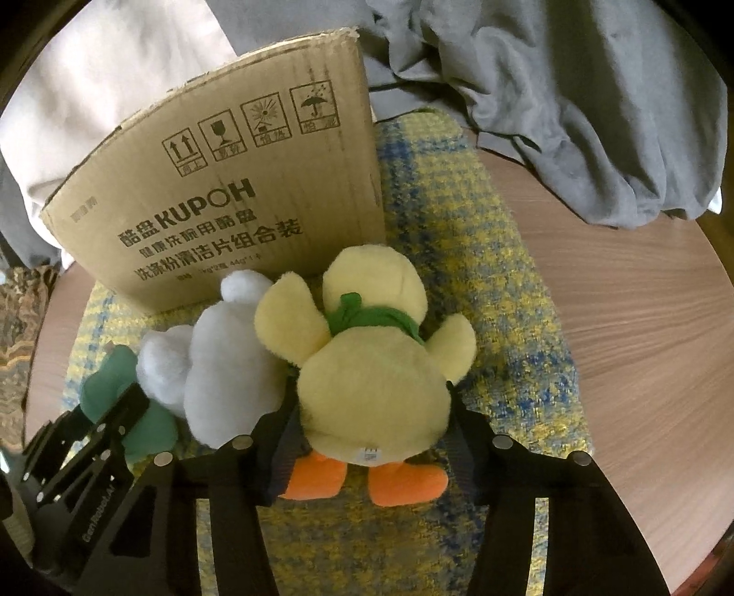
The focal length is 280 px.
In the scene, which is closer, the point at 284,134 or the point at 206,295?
the point at 284,134

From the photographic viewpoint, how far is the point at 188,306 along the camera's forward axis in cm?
20.4

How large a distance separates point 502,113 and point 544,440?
1.080 ft

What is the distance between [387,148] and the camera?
0.28 meters

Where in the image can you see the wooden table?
[642,321]

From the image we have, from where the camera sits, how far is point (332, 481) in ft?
0.36

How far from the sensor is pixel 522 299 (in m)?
0.17

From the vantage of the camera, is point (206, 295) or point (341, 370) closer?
point (341, 370)

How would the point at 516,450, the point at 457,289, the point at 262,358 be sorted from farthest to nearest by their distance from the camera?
the point at 457,289, the point at 262,358, the point at 516,450

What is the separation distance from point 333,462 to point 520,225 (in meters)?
0.23

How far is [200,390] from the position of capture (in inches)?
4.49

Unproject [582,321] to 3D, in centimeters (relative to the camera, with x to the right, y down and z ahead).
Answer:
(15.3, 0.5, 16.4)

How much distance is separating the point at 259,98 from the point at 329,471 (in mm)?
160

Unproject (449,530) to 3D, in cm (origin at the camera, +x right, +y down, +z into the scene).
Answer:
(4.0, 11.2, 11.1)

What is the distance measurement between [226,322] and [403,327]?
0.09 metres

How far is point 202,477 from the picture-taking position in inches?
2.44

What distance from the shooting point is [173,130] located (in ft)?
0.27

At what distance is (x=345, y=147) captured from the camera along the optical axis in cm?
11.2

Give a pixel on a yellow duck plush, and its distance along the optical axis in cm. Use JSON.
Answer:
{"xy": [372, 381], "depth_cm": 9.7}
